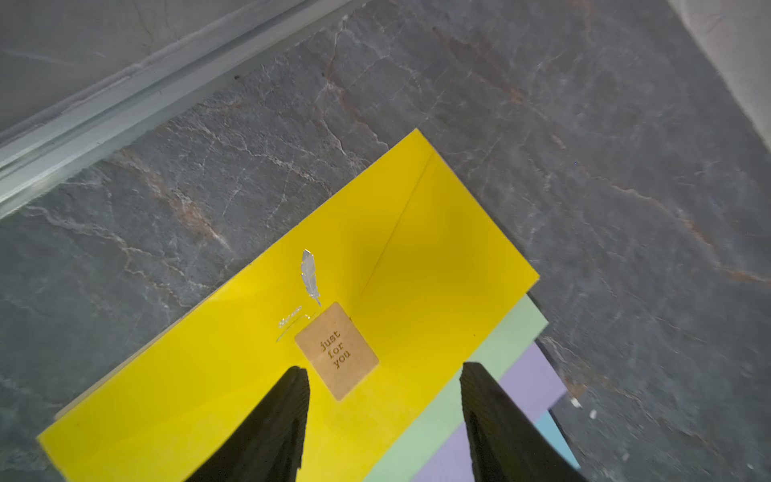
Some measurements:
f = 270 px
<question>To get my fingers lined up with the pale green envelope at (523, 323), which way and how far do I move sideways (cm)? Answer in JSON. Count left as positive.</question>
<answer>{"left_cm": -8.2}</answer>
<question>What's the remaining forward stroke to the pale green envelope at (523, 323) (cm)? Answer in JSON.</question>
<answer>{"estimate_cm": 5.7}</answer>
